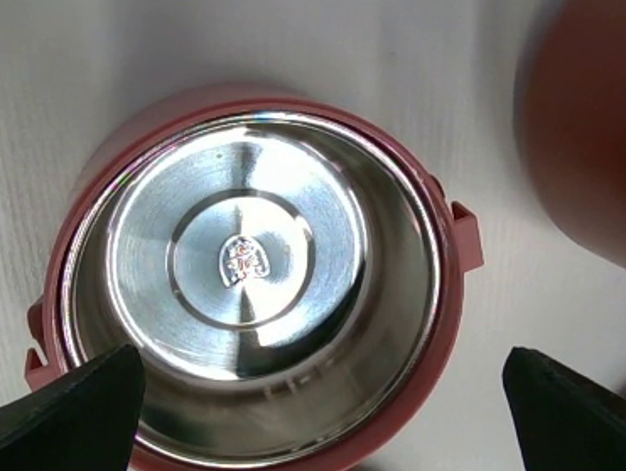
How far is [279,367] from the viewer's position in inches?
11.34

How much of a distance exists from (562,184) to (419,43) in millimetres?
84

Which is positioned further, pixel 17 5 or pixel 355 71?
pixel 355 71

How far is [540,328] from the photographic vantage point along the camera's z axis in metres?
0.335

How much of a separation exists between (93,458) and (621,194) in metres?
0.196

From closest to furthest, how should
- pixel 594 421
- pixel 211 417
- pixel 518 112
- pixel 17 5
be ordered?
pixel 594 421 < pixel 17 5 < pixel 211 417 < pixel 518 112

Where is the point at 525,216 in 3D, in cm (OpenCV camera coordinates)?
(10.2, -0.9, 31.4)

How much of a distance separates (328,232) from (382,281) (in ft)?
0.103

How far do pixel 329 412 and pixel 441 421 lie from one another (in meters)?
0.097

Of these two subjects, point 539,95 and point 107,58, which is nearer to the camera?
point 107,58

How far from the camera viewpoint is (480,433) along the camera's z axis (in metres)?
0.344

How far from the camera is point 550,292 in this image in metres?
0.331

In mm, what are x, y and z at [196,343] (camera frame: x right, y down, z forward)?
(-50, 47, 285)

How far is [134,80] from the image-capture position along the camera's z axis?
253 millimetres

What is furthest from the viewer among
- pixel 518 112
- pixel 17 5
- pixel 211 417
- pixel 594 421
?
pixel 518 112

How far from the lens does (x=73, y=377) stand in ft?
0.397

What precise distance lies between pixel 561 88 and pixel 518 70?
0.035 metres

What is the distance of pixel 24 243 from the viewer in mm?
259

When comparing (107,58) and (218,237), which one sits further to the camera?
(218,237)

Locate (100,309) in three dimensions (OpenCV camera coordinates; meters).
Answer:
(-0.083, 0.029, 0.259)

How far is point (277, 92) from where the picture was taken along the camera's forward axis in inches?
10.50

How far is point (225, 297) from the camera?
0.283m

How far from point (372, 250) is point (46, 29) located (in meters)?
0.152
